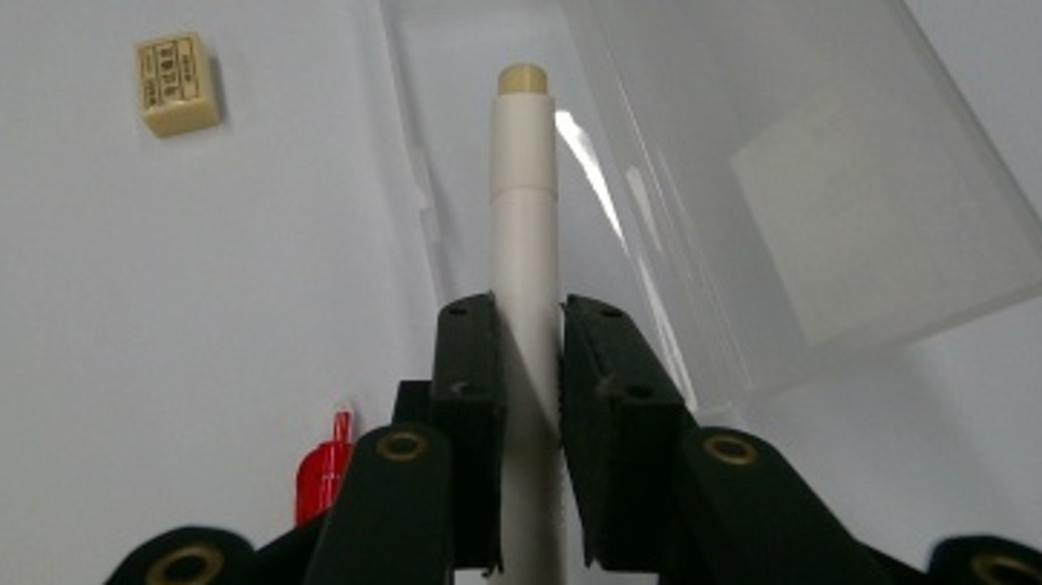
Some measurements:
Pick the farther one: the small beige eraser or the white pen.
The small beige eraser.

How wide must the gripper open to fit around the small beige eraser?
1.0 inches.

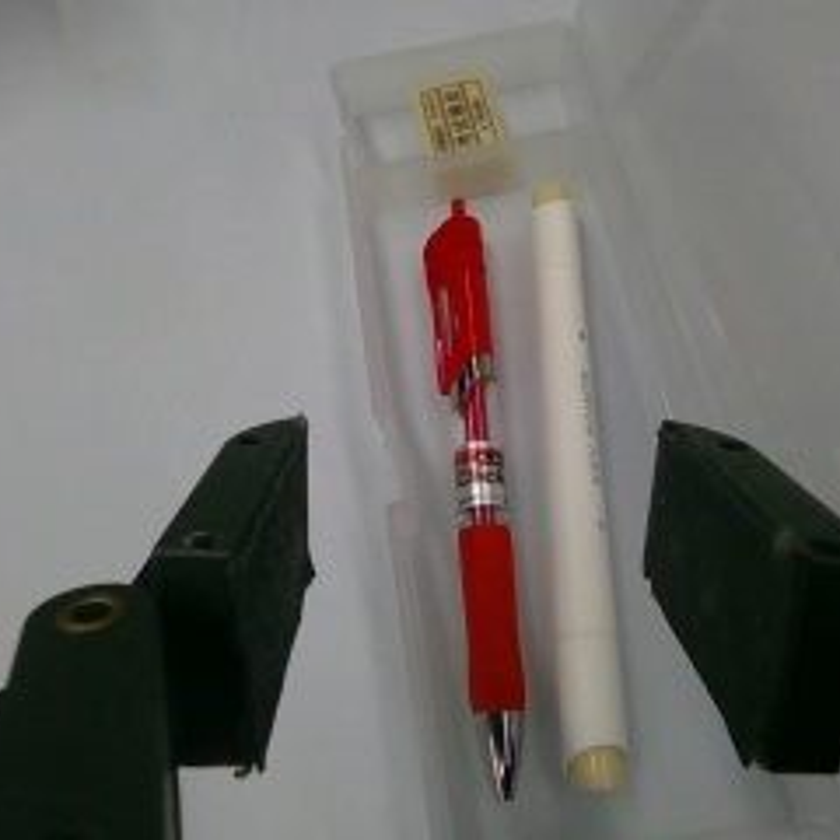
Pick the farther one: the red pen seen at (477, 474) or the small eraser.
The small eraser.

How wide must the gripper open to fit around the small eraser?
0.9 inches.

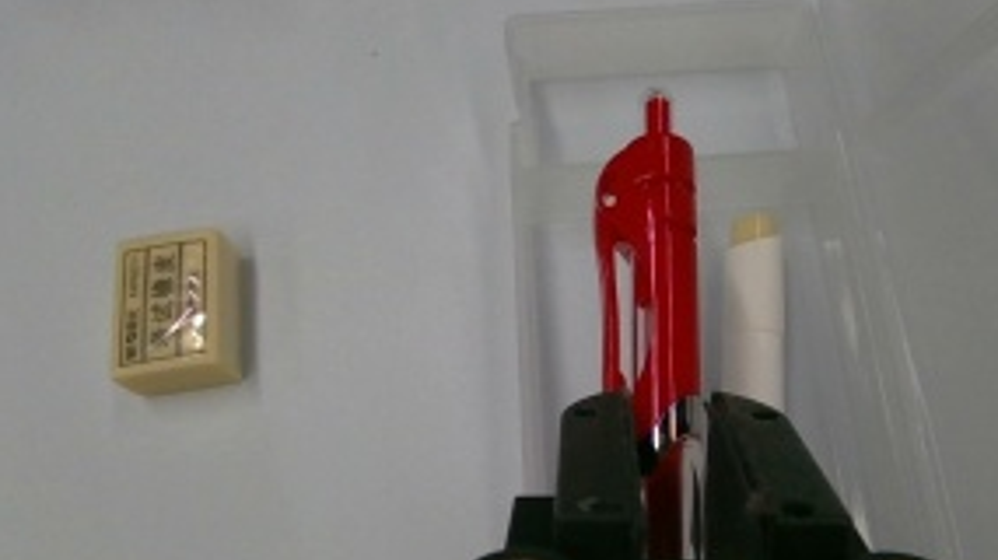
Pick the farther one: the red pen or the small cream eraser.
The small cream eraser.

